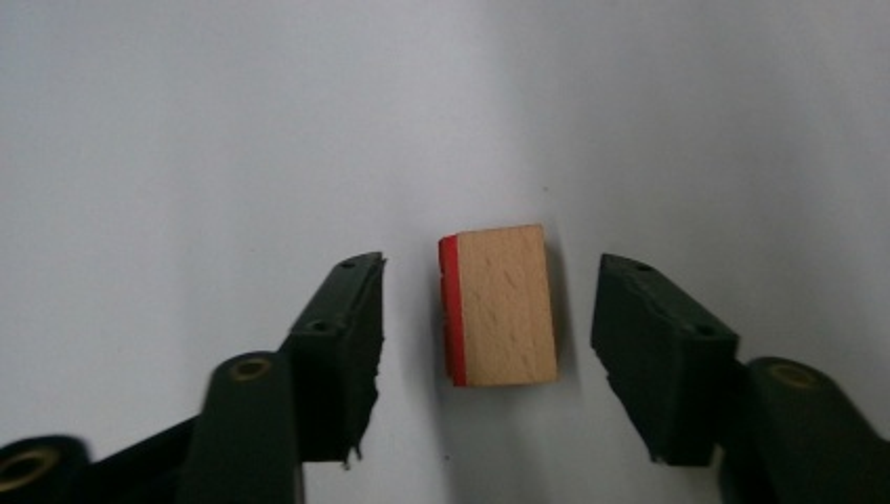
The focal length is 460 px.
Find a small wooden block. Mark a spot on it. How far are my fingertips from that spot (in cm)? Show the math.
Where the fingertips would meet: at (480, 278), depth ≈ 11.2 cm
Small wooden block: at (504, 305), depth ≈ 10.4 cm
Ahead = object depth - fingertip depth = 10.4 - 11.2 = -0.8 cm
Right of the fingertips ≈ 0.5 cm
Down from the fingertips ≈ 0.6 cm
Distance = √(ahead² + right² + down²) = √((-0.8)² + 0.5² + 0.6²) = 1.1 cm
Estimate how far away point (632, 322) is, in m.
0.077
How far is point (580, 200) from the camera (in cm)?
12.1
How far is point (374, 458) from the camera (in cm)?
11.5
